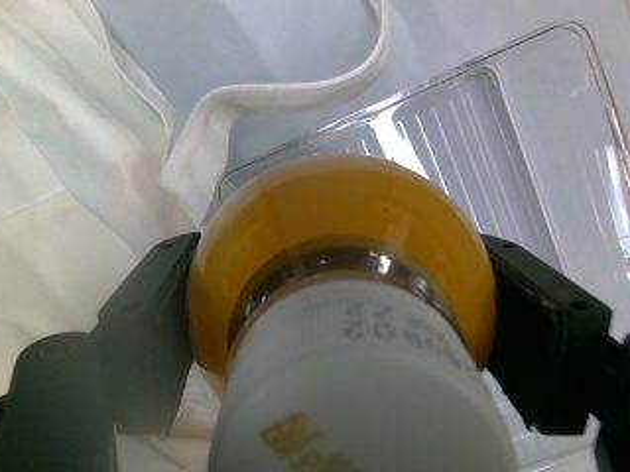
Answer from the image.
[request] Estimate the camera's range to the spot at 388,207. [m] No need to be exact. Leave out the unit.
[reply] 0.08
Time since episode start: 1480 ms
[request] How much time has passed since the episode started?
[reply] 1480 ms have passed since the episode started.
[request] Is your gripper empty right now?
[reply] No, it isn't.
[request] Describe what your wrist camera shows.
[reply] Black gripper jaws hold an amber bottle with a white cap, above a clear plastic tray and some white fabric with a strap on a pale surface.
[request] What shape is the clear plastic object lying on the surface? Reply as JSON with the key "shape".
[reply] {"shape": "rectangular with rounded corners"}
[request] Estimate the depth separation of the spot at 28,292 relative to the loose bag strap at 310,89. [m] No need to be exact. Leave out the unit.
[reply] 0.07
